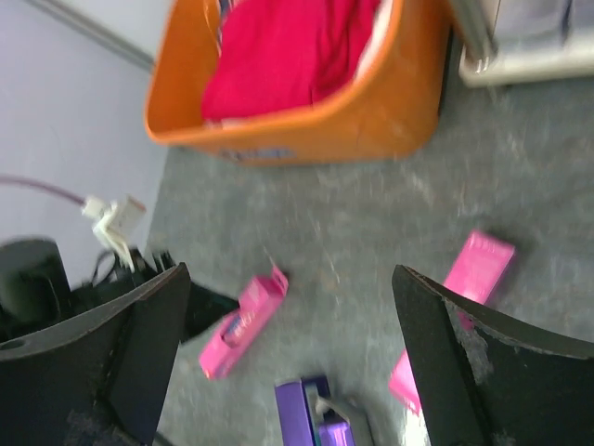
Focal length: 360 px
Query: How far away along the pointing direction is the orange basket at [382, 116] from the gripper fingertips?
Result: Estimated 20.6 centimeters.
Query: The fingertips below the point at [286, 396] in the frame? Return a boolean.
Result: False.
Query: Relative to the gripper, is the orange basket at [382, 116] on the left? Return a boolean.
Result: False
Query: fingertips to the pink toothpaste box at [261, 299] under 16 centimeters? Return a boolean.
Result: False
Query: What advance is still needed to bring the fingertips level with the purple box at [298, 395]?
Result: 3.2 centimeters from the fingertips.
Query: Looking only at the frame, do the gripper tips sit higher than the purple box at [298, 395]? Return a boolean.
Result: True.
